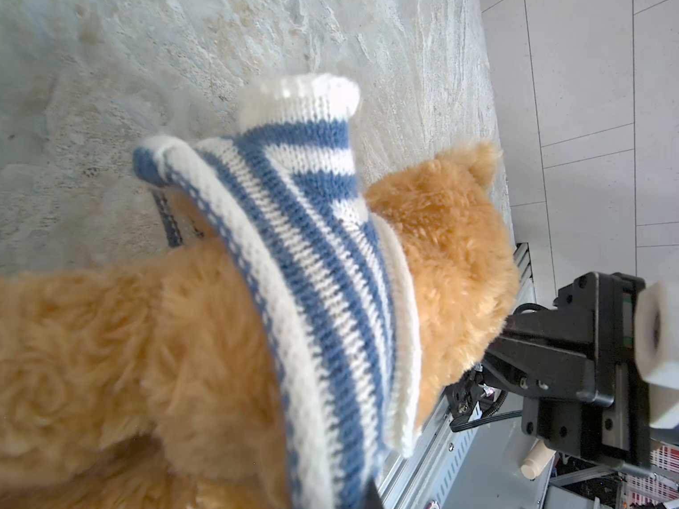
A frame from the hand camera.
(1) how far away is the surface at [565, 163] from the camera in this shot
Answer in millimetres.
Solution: About 567mm.
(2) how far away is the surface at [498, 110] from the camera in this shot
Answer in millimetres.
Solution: About 592mm.
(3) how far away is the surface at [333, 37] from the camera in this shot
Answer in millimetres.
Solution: About 272mm.
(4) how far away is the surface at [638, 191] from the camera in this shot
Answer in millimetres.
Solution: About 526mm.
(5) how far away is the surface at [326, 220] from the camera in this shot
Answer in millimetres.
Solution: About 79mm.
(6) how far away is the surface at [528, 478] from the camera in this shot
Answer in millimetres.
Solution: About 601mm.
